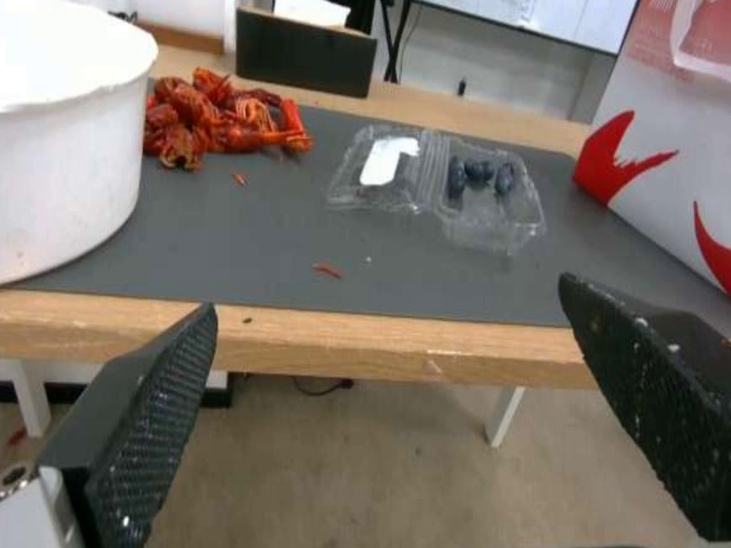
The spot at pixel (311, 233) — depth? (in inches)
13.8
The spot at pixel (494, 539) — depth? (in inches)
42.7
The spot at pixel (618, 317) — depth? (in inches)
3.8
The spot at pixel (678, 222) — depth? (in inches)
18.9
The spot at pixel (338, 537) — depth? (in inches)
38.9
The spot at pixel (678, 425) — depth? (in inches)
3.1
